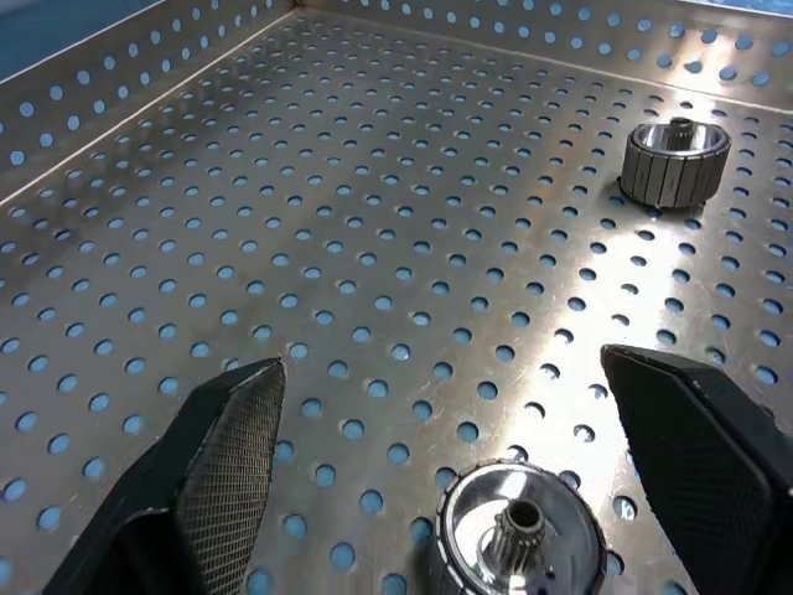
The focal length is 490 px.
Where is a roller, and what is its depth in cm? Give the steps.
Position in the image: (521, 546)
Edges: (435, 527), (600, 527)
Size in pixels = 600 - 435 = 165 px
Real size ~ 4.2 cm
Depth = focal length * real size / size in pixels = 490 * 4.2 / 165 = 12.5 cm
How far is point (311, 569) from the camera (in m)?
0.137
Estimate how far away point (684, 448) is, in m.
0.074
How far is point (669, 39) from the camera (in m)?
0.269
